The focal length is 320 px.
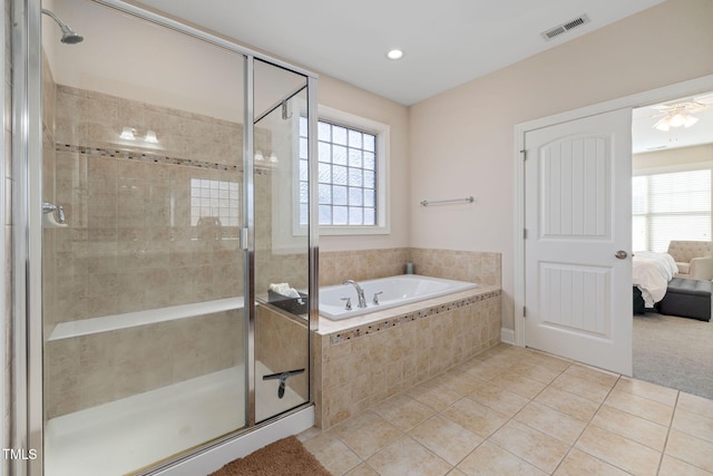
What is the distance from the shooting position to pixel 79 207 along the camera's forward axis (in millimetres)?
1826

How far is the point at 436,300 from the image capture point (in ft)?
8.12

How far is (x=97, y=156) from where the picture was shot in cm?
189

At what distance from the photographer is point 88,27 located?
5.39 feet

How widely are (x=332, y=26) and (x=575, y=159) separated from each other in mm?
2144

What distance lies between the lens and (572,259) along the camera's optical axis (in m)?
2.56

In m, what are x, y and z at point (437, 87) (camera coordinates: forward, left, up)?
(3.32, -0.84, 1.57)

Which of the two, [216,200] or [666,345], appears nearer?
[216,200]

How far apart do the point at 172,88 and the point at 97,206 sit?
91 cm

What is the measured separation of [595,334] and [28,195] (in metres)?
3.41

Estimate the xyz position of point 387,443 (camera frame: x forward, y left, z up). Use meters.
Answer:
(1.63, -0.16, -1.05)

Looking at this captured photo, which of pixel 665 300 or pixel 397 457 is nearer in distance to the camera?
pixel 397 457

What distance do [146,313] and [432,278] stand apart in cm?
258

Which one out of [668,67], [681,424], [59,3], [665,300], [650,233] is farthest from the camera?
[650,233]

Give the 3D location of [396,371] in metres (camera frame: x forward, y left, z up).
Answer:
(2.07, -0.26, -0.87)

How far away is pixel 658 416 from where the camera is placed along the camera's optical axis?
182 centimetres

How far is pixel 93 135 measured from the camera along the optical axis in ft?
6.17

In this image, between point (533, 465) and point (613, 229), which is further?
point (613, 229)

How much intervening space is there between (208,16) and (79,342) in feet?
7.37

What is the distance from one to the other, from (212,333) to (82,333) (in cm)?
69

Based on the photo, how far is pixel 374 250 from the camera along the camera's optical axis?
11.3 ft

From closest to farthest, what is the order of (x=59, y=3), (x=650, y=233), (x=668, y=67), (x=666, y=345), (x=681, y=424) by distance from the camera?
(x=59, y=3), (x=681, y=424), (x=668, y=67), (x=666, y=345), (x=650, y=233)

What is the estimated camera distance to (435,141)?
3521 mm
